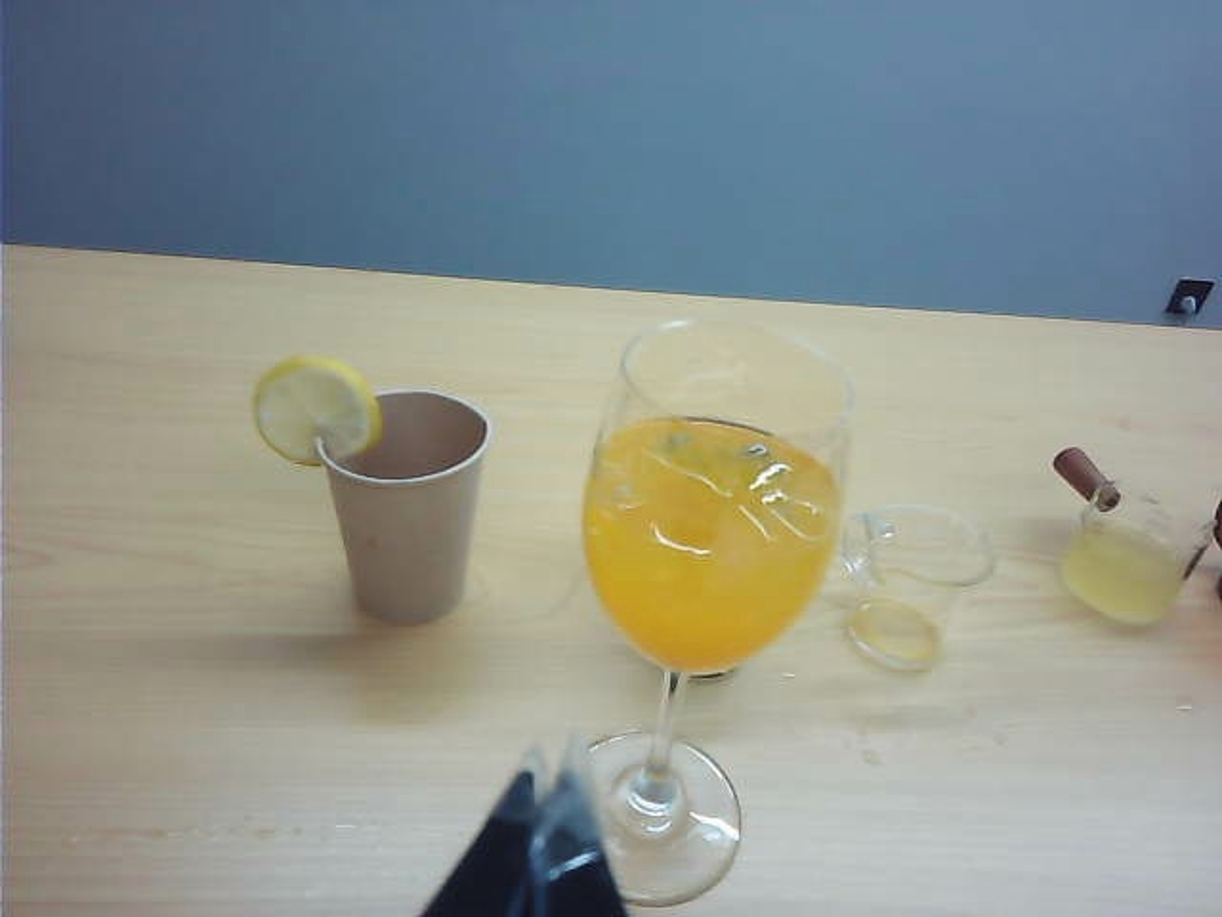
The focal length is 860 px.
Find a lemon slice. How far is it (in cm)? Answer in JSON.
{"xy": [316, 405], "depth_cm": 37.5}
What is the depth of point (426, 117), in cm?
166.4
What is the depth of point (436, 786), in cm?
34.6
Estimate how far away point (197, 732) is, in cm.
35.4
